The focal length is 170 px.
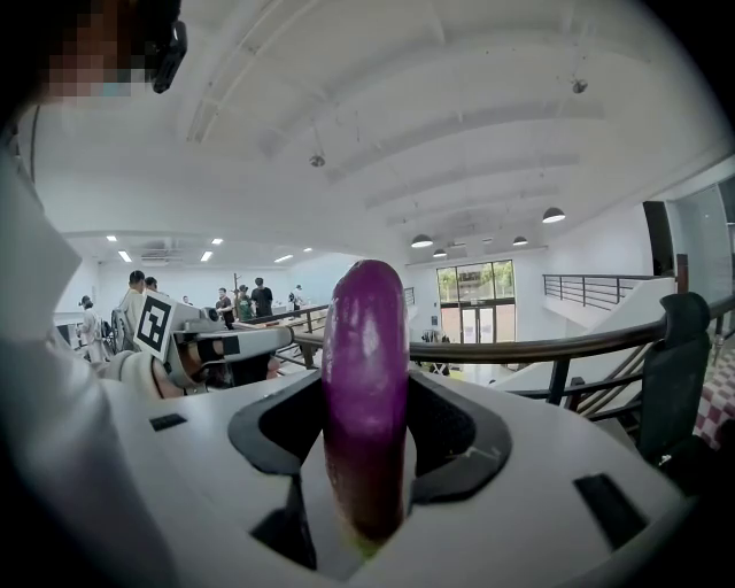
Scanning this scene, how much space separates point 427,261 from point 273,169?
7.11 meters

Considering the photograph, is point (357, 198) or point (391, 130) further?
point (357, 198)

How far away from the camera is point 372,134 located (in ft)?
8.21

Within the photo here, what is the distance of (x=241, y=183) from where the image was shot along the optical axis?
2.14 m

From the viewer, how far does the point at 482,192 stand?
13.766ft

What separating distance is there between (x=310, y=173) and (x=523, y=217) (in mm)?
7291

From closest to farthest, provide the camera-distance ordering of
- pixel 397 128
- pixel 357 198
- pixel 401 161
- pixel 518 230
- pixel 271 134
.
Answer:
pixel 271 134 < pixel 397 128 < pixel 401 161 < pixel 357 198 < pixel 518 230

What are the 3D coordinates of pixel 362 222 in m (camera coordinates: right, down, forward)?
(-0.197, -1.865, 5.014)

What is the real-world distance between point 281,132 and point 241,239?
1794 mm

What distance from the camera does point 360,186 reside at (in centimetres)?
404.1

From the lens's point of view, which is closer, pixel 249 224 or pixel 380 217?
pixel 249 224

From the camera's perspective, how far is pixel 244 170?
211.8 centimetres

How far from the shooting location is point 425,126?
7.824ft

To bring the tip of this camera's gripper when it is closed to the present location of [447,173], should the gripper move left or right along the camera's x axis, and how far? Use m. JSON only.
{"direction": "right", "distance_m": 1.976}

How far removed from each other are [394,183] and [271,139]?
2974mm

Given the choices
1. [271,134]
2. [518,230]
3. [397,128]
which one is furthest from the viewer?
[518,230]

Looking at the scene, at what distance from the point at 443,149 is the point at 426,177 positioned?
3.129ft

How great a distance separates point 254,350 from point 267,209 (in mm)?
3277

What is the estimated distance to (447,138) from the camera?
2.54 m

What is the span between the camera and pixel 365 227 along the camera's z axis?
17.051ft

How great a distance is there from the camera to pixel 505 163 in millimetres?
2934

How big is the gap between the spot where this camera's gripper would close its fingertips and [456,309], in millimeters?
8661

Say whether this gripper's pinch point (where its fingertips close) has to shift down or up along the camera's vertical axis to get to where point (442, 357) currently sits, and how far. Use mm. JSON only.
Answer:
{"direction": "down", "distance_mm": 267}

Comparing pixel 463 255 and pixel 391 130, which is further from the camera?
pixel 463 255

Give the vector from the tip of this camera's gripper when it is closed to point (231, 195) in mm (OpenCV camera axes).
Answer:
(-2090, -1403, 1944)

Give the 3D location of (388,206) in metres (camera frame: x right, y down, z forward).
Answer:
(0.601, -2.367, 4.952)

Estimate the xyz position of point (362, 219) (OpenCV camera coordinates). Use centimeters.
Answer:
(-19.7, -193.2, 499.7)
